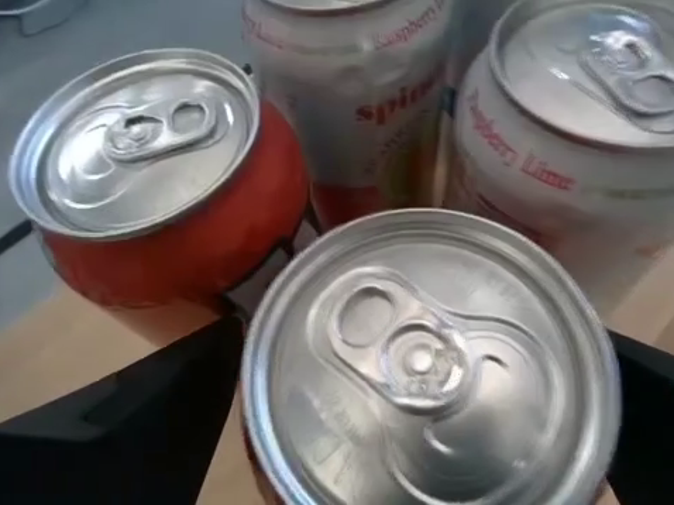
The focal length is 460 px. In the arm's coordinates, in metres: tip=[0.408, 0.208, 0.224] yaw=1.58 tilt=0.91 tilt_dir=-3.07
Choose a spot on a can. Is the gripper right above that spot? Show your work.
Can: pixel (429, 356)
Spot straight below the gripper: (393, 335)
Error right in the picture: about 0.005 m
Error up in the picture: about -0.019 m
Picture right, in the arm's axes = (cos(yaw), sin(yaw)) = (cos(1.58), sin(1.58)) = (-0.009, 1.000)
Picture up, in the arm's axes = (-sin(yaw), cos(yaw)) = (-1.000, -0.009)
Move = error right * picture right + error up * picture up = 0.005 * (-0.009, 1.000) + (-0.019) * (-1.000, -0.009) = (0.019, 0.005) m
Target = tip + move = (0.408, 0.208) + (0.019, 0.005) = (0.427, 0.213) m
Distance to move = sqrt(0.019^2 + 0.005^2) = 0.01965 m
Lined up (within 0.02 m)? 0.01965 < 0.02, so yes
